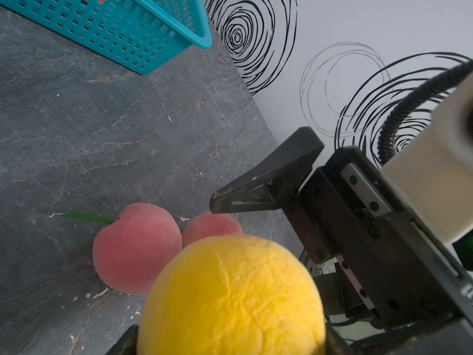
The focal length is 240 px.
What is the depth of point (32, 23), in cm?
25.6
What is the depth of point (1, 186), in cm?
18.6
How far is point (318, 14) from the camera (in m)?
0.55
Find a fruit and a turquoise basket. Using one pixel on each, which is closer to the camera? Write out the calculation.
Fruit: pixel (233, 332), depth ≈ 6.6 cm
Turquoise basket: pixel (139, 25), depth ≈ 27.1 cm
Compare the depths: 6.6 < 27.1
Answer: fruit
